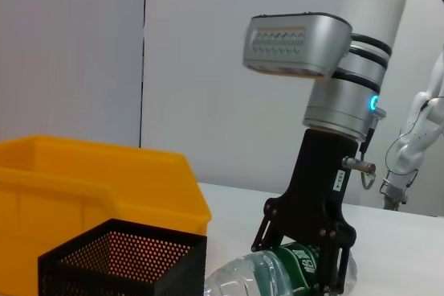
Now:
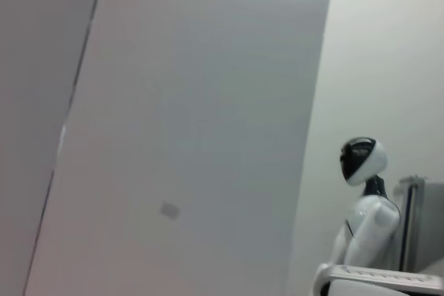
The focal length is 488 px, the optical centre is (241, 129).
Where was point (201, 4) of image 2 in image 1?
out of view
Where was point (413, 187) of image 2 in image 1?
out of view
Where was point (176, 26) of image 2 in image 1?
out of view
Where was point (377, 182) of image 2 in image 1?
out of view
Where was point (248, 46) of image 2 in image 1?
out of view
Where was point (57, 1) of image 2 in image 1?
out of view
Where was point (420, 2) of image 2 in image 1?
out of view
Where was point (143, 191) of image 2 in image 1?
[227, 21]
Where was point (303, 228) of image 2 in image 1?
[399, 61]
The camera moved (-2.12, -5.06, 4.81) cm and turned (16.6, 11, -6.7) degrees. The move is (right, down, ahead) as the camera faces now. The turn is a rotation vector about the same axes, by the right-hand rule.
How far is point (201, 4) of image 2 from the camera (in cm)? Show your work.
Match in image 1: out of view, so can't triangulate
Depth ≈ 84.1 cm
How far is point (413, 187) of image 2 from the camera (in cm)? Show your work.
Match in image 1: out of view, so can't triangulate
Depth ≈ 192.7 cm
